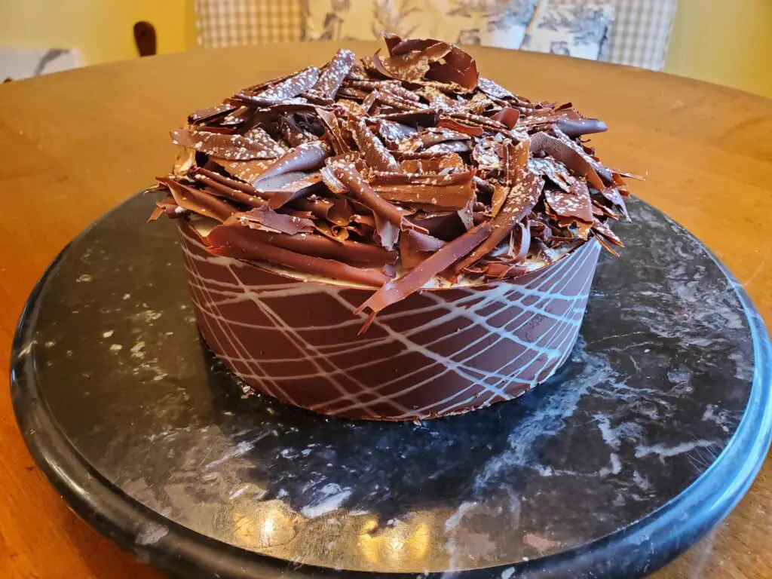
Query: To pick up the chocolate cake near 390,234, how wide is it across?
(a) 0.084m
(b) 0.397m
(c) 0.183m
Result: c
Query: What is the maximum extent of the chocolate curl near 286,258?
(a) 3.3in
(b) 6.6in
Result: a
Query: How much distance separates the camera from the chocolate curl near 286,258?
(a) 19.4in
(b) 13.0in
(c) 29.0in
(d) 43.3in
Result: a
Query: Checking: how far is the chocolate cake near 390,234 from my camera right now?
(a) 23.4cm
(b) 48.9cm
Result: b
